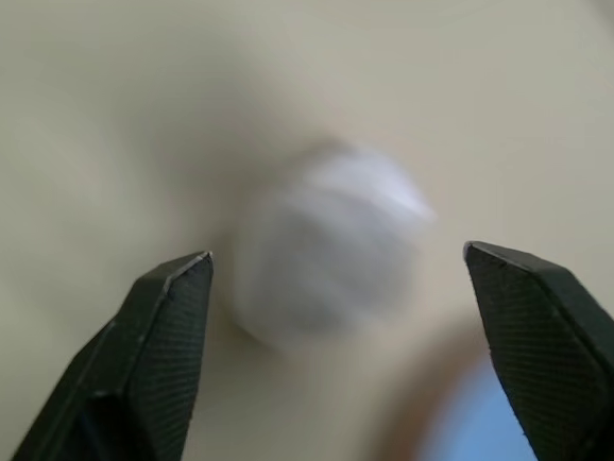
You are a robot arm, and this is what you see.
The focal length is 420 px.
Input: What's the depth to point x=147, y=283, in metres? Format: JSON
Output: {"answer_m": 0.074}
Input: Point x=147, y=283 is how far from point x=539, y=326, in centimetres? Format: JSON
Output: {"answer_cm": 6.8}
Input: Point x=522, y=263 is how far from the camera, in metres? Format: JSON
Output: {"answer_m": 0.079}
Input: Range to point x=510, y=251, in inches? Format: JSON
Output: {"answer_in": 3.5}
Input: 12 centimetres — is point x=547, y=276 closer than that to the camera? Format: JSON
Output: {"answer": true}
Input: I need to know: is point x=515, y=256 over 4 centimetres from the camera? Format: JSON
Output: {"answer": true}
